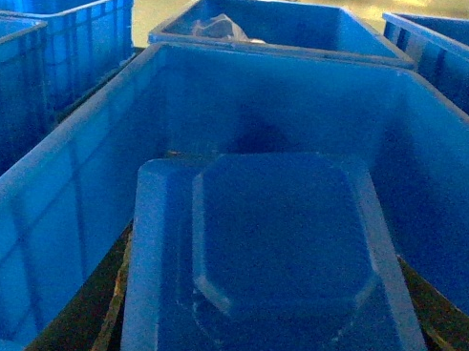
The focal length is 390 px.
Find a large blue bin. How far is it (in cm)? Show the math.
Pixel: (264, 255)
Endpoints: (131, 256), (394, 256)
Span in the image = 394 − 131 = 263 px
True span ≈ 4.5 cm
Distance from the camera = focal length × true span ÷ span in the image = 390 × 4.5 ÷ 263 = 6.7 cm
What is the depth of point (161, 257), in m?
0.063
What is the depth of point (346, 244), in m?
0.064
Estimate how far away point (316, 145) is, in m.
0.522
